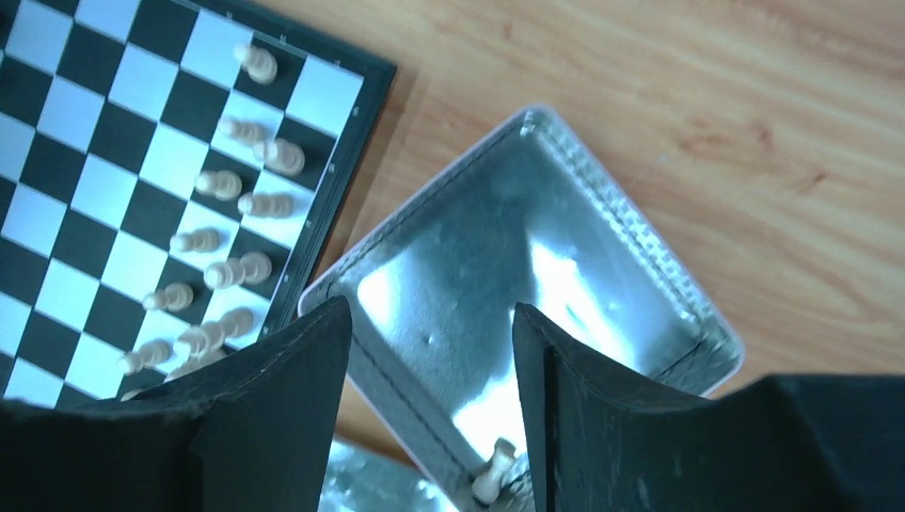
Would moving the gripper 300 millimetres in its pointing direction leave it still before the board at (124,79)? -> No.
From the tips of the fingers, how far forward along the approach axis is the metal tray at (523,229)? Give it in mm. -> Counting only the direction the gripper points, the metal tray at (523,229) is ahead of the jaw tips by 108 millimetres.
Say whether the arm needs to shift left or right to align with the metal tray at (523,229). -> To center on the metal tray at (523,229), the arm must translate right.
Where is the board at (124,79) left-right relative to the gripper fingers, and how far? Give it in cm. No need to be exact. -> With respect to the gripper tips, the lateral displacement of the board at (124,79) is 19 centimetres to the left.
